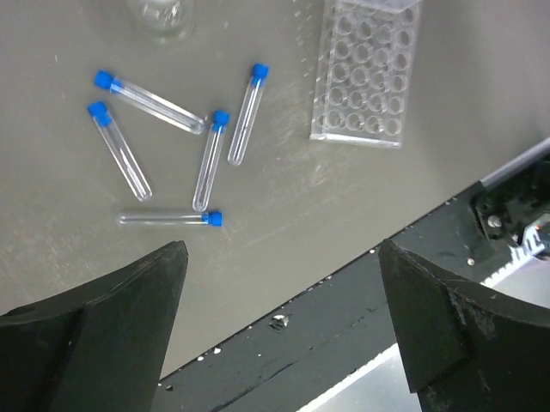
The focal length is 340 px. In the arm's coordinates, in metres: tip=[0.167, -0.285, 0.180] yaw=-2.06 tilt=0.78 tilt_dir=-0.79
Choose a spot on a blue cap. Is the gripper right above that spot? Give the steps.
Blue cap: at (98, 111)
Spot straight below the gripper: (231, 204)
Error right in the picture ≈ -0.104 m
Error up in the picture ≈ 0.078 m
Picture right, in the arm's axes = (cos(yaw), sin(yaw)) = (cos(-2.06), sin(-2.06)) = (-0.470, -0.883)
Picture up, in the arm's axes = (-sin(yaw), cos(yaw)) = (0.883, -0.470)
Move = error right * picture right + error up * picture up = -0.104 * (-0.470, -0.883) + 0.078 * (0.883, -0.470) = (0.118, 0.055) m
Goal = tip + move = (0.167, -0.285) + (0.118, 0.055) = (0.285, -0.230) m
Length of the move = sqrt(0.118^2 + 0.055^2) = 0.130 m
Lined up (within 0.02 m)? 0.130 >= 0.02, so no
